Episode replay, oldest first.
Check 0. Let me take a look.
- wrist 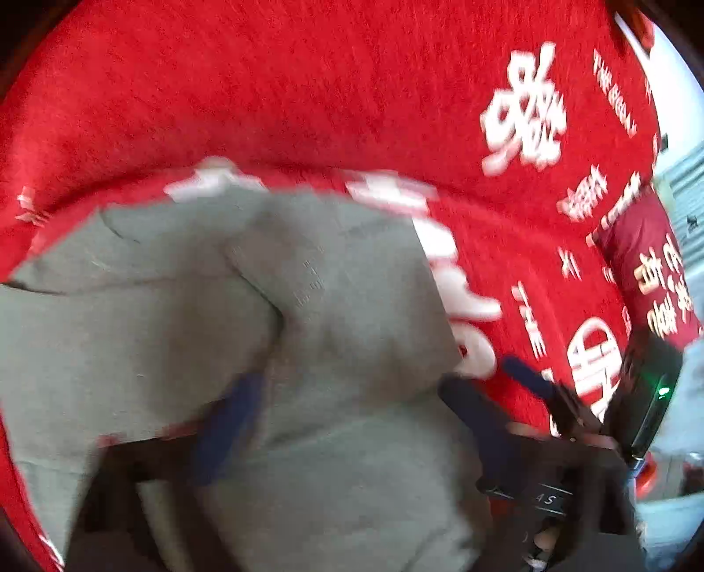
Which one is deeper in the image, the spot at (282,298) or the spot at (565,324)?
The spot at (565,324)
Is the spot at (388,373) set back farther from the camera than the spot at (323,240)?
No
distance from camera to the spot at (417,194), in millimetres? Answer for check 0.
Around 325 mm
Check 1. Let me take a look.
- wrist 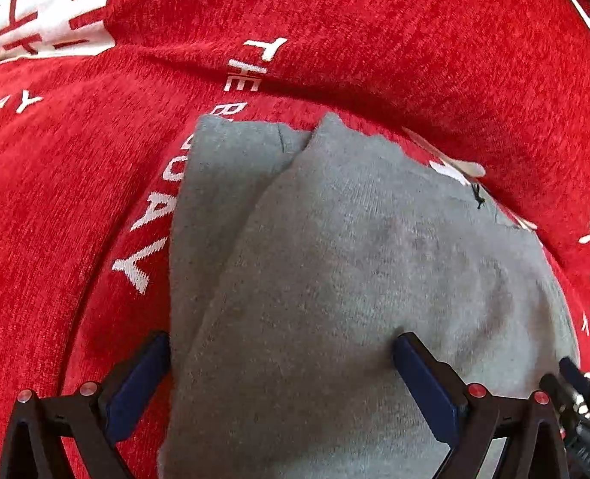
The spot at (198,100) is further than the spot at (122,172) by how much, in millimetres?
Around 64 mm
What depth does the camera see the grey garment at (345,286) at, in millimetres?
Around 113 mm
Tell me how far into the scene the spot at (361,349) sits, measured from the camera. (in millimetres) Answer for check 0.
Around 186 mm
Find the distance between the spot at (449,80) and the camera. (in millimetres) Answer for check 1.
Around 159 mm
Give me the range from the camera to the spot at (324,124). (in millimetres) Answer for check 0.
Around 193 mm
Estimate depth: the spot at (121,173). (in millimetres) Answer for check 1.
Around 149 mm
